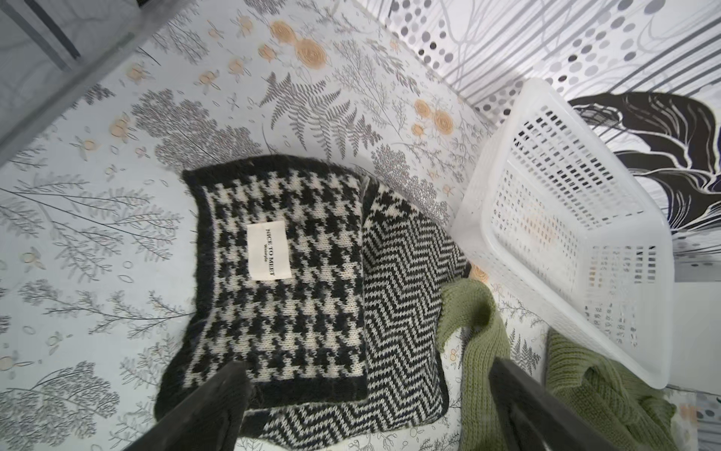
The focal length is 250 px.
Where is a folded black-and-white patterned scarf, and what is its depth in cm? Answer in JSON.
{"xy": [311, 312], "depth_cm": 21.8}
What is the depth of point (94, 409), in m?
0.200
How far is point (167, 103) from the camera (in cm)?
26.3
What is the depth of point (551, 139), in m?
0.387
